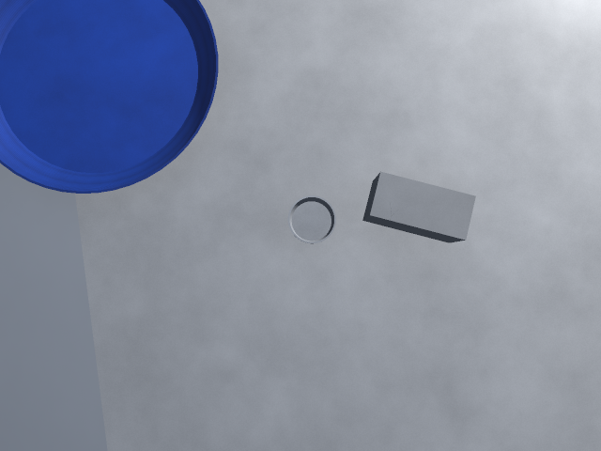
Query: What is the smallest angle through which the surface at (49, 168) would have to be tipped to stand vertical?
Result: 56 deg
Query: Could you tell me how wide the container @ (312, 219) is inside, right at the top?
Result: 1.3 in
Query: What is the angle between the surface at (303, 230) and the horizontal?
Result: 1 deg
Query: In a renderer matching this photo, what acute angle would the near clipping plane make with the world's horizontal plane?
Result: 5 deg
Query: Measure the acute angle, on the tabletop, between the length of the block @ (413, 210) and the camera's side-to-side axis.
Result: 15 deg
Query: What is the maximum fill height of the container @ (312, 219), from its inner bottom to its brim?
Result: 0.4 in
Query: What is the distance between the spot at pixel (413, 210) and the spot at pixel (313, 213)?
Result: 2.9 in
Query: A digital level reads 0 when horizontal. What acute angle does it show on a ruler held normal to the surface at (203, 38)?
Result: 51 deg
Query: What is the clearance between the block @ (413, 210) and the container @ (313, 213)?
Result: 0.8 in
